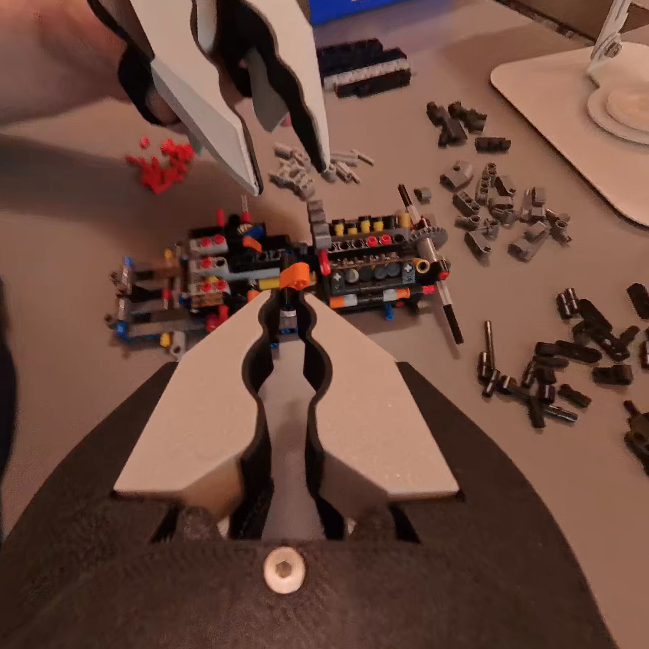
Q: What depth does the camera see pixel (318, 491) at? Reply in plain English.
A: Close to 3.0 inches.
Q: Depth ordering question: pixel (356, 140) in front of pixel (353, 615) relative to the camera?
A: No.
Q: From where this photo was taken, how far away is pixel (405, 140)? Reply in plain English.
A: Its depth is about 12.2 inches.
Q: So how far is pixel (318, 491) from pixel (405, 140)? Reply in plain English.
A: Best guess: 12.3 inches.
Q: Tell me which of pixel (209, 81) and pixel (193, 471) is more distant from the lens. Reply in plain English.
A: Pixel (209, 81) is further away.
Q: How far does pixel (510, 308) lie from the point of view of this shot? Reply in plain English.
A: 9.0 inches from the camera.
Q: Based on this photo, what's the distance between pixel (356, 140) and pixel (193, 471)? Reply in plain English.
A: My estimate is 12.4 inches.
